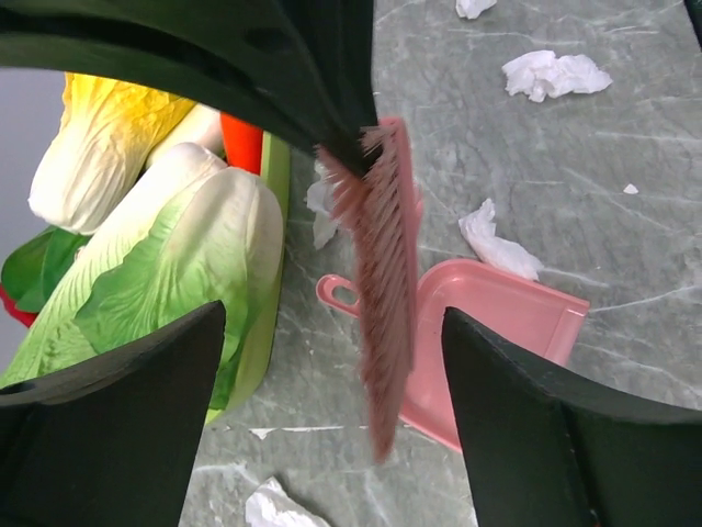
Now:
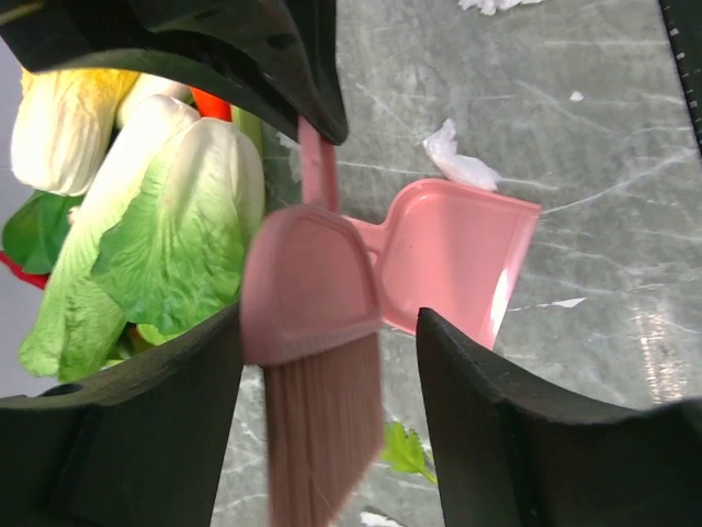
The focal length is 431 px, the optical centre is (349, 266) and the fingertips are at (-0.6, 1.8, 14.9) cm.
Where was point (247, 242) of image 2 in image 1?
[253, 304]
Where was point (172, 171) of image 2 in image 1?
[184, 216]
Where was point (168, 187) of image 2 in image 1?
[176, 232]
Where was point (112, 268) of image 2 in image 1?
[99, 313]
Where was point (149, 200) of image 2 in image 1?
[155, 244]
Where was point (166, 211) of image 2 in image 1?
[169, 257]
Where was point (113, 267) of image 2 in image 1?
[100, 312]
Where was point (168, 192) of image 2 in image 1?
[175, 237]
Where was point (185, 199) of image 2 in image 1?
[193, 247]
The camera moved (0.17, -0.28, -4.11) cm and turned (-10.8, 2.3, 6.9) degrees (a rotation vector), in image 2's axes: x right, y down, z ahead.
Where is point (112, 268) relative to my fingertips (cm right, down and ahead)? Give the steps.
Same point in image 1: (99, 313)
Lens distortion: small
With the camera's turn undone = (99, 313) rotated by (10.8, -2.3, -6.9) degrees = (81, 263)
Parallax in x = 81 - 112 = -31 px
Pixels from centre = 81 - 349 = -268 px
Depth = (focal length * move right - pixels from centre * move ahead) / parallax = (431 * 0.17 - (-268) * (-4.11)) / (-31) = (73.27 - 1101.48) / (-31) = -1028.21 / (-31) = 33.2 cm
Right of the camera ≈ -18.5 cm
Down from the camera ≈ 0.2 cm
From the fingertips = (right, down, depth) - fingertips = (-18.5, 0.2, 33.2) - (-0.6, 1.8, 14.9) = (-17.9, -1.6, 18.3) cm
Between the fingers? no
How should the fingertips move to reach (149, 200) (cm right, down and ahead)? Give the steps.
Same point in image 1: (155, 244)
Lens distortion: small
With the camera's turn undone = (155, 244) rotated by (10.8, -2.3, -6.9) degrees = (123, 186)
Parallax in x = 123 - 149 = -26 px
Pixels from centre = 123 - 349 = -226 px
Depth = (focal length * move right - pixels from centre * move ahead) / parallax = (431 * 0.17 - (-226) * (-4.11)) / (-26) = (73.27 - 928.86) / (-26) = -855.59 / (-26) = 32.9 cm
Right of the camera = (x - centre x) * depth / focal length = (149 - 349) * 32.9 / 431 = -15.3 cm
Down from the camera = (y - centre y) * depth / focal length = (200 - 266) * 32.9 / 431 = -5.0 cm
From the fingertips = (right, down, depth) - fingertips = (-15.3, -5.0, 32.9) - (-0.6, 1.8, 14.9) = (-14.7, -6.8, 18.0) cm
Between the fingers? no
